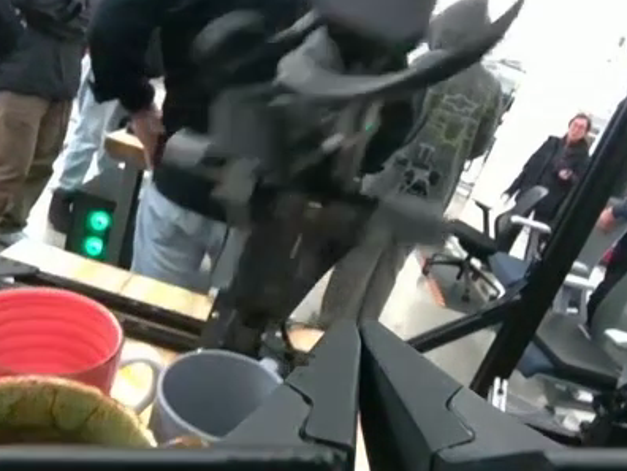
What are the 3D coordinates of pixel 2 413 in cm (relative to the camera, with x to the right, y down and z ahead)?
(-14.3, 8.1, 23.1)

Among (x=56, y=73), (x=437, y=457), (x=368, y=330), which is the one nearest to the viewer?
(x=437, y=457)

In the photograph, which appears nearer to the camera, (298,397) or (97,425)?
(298,397)

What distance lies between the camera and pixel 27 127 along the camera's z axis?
79.58 inches

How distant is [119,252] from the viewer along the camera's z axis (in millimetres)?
2085

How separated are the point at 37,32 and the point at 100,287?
5.073ft

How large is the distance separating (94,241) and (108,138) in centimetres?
57.5

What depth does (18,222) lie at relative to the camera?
225.2 centimetres

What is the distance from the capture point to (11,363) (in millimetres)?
306

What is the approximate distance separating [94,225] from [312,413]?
2.250 meters

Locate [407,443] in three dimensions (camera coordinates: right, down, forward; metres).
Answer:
(0.013, 0.028, 0.068)

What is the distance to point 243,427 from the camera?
0.201 ft

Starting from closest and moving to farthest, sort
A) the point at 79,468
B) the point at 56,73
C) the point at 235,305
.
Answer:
the point at 79,468, the point at 235,305, the point at 56,73

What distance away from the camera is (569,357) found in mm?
1881

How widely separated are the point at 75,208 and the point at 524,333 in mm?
1930

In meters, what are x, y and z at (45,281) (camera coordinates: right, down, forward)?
(-0.401, 0.069, 0.765)

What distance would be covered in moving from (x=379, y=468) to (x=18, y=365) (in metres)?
0.300

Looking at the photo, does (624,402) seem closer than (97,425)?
No

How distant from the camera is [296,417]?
0.063 metres

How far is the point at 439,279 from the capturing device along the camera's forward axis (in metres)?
3.766

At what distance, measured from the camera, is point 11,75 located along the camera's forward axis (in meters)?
1.907

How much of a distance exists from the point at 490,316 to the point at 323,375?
2.288ft

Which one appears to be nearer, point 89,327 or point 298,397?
point 298,397
